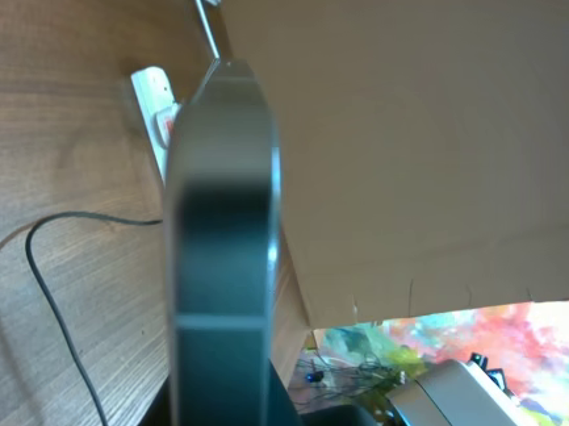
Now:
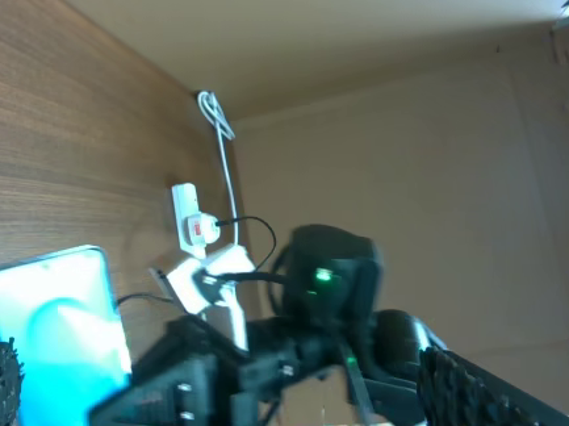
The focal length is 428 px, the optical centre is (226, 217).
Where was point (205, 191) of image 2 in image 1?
[184, 74]
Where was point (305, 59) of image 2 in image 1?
out of view
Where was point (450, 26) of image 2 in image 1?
out of view
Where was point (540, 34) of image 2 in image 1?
out of view
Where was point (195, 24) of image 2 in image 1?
out of view
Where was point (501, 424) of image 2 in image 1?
on the gripper
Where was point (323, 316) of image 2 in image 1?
moved
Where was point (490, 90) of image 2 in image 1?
out of view
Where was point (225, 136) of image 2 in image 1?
[206, 0]
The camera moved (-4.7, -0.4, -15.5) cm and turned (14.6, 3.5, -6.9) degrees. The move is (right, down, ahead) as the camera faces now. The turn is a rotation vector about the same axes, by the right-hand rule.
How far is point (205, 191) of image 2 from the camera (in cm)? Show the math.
Match in image 1: (184, 74)
Lens distortion: small
With the camera's turn undone = (184, 74) rotated by (-14.6, -3.5, 6.9) degrees = (171, 182)
Parallax in x = 171 - 205 = -34 px
Pixels from centre = 171 - 226 = -55 px
Depth = (focal length * move right - pixels from centre * move ahead) / parallax = (428 * (-4.7) - (-55) * (-15.5)) / (-34) = (-2011.6 - 852.5) / (-34) = -2864.1 / (-34) = 84.2 cm
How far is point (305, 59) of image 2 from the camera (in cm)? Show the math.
Match in image 1: out of view, so can't triangulate
Depth ≈ 80.6 cm
